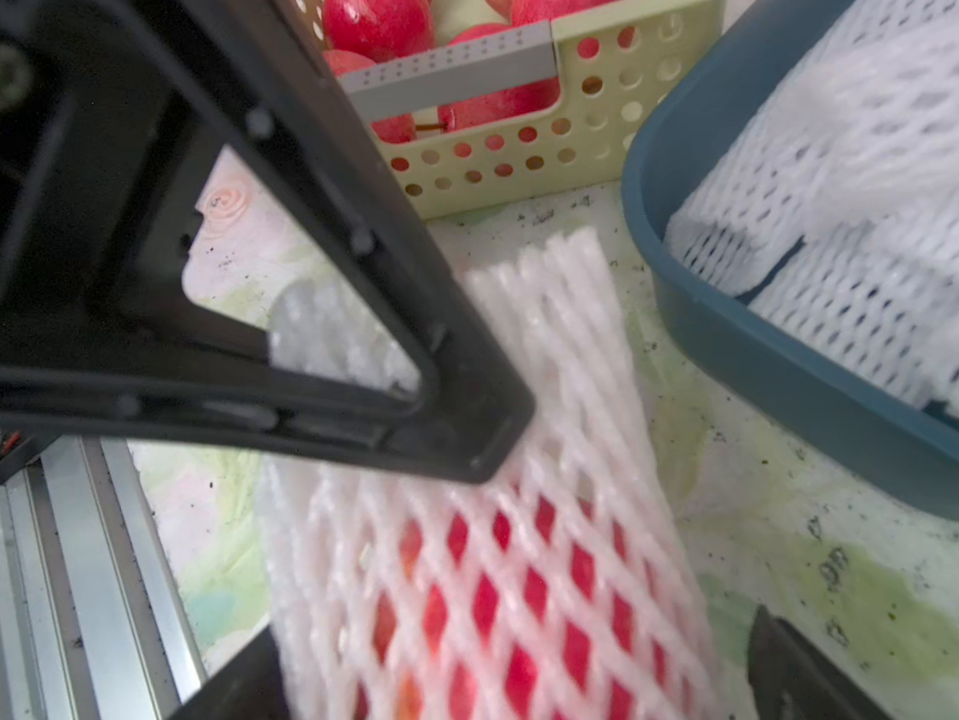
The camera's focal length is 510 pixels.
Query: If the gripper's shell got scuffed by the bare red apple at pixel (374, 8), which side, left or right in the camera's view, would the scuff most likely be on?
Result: left
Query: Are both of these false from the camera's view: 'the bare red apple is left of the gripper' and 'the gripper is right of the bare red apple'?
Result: no
